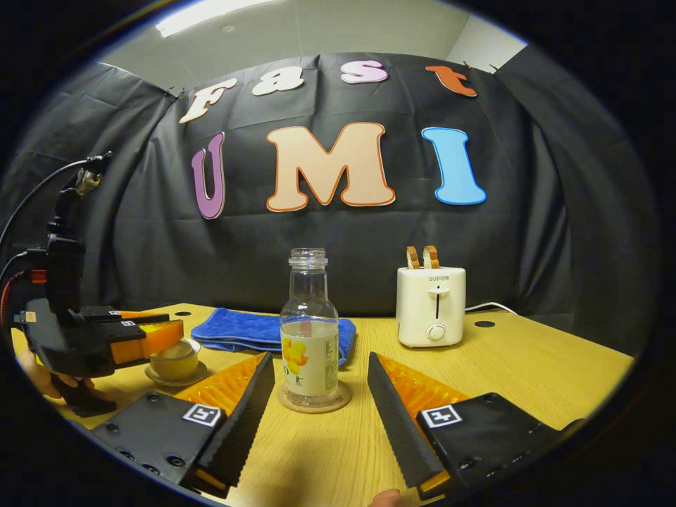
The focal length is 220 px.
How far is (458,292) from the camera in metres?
0.37

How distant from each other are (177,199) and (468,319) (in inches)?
42.81

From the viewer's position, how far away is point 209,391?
0.226ft

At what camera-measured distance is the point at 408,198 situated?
56.2 cm

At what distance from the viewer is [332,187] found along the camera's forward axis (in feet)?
1.89

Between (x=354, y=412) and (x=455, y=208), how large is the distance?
23.95 inches

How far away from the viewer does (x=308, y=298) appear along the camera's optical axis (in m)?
0.22

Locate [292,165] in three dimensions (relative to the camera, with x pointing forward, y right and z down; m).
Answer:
(0.575, -0.130, -0.300)

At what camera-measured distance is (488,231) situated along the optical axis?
52.8 centimetres

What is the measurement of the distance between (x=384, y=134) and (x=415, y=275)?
488mm

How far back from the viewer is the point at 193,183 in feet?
2.00

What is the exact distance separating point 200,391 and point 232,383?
2.1 centimetres

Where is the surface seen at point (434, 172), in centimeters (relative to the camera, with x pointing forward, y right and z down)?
(53.9, 29.0, -28.0)

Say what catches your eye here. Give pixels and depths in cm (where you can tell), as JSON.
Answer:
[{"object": "folded blue towel", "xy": [234, 328]}, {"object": "pale round teacup lid", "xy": [175, 350]}, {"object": "round cork coaster", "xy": [342, 396], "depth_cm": 21.7}, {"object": "yellow-flower label", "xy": [310, 331], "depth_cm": 20.6}, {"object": "yellow wooden table", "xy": [530, 366]}]

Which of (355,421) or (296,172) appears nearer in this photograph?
(355,421)

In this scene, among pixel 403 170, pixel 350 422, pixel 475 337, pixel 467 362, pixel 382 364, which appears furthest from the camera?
pixel 403 170

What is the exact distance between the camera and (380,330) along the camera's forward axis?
0.51 meters

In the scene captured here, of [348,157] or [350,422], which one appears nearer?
[350,422]
